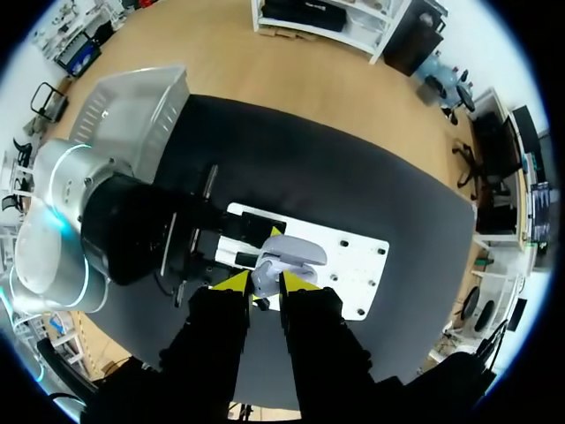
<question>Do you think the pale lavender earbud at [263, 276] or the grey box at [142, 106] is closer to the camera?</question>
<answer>The pale lavender earbud</answer>
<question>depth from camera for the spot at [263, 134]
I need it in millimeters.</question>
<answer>Roughly 316 mm</answer>
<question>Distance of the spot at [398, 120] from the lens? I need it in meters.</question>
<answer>Roughly 1.131 m</answer>
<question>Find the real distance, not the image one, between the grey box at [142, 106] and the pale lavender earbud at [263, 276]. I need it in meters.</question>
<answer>Roughly 0.475 m</answer>
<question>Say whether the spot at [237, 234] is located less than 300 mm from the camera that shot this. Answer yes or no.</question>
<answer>Yes</answer>
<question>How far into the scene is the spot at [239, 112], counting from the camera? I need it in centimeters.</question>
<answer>Roughly 32.0 cm</answer>
